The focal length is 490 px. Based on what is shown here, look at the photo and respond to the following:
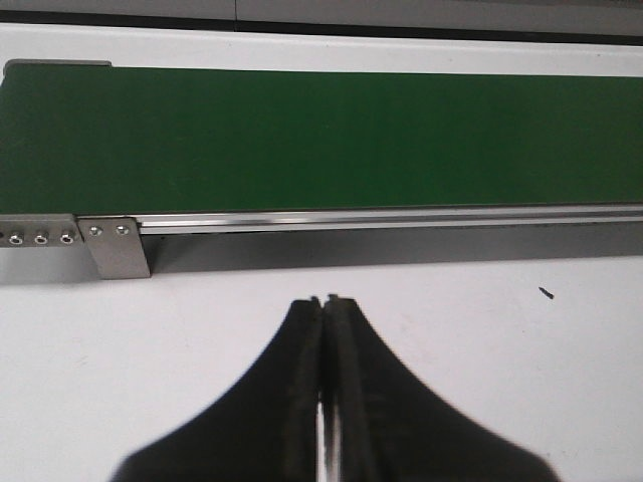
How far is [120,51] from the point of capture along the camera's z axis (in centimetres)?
52.0

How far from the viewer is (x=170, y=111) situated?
0.369 m

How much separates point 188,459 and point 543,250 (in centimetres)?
41.0

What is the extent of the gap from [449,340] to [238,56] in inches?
14.49

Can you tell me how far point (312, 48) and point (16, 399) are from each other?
43.5 centimetres

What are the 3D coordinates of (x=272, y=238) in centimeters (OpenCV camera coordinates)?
(-4.0, 1.6, 39.3)

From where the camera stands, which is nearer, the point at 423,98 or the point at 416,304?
the point at 416,304

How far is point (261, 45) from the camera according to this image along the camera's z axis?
55.4cm

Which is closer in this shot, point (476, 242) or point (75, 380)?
point (75, 380)

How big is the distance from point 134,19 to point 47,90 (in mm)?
227

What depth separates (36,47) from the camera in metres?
0.509

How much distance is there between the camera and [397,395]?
7.6 cm

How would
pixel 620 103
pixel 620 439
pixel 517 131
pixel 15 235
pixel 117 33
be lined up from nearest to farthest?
pixel 15 235 < pixel 620 439 < pixel 517 131 < pixel 620 103 < pixel 117 33

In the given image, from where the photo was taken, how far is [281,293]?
0.363 m

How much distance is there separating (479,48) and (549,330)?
36.9 centimetres

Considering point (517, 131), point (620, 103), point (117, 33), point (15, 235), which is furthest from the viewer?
point (117, 33)

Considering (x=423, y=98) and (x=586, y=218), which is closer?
(x=586, y=218)

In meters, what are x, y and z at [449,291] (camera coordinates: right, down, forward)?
(0.098, 0.056, 0.381)

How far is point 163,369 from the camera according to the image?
12.57 inches

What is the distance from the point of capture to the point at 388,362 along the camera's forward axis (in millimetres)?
88

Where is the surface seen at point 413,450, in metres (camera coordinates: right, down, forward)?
(0.011, 0.029, 0.062)

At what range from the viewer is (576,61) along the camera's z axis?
602 millimetres

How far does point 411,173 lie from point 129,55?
13.41 inches
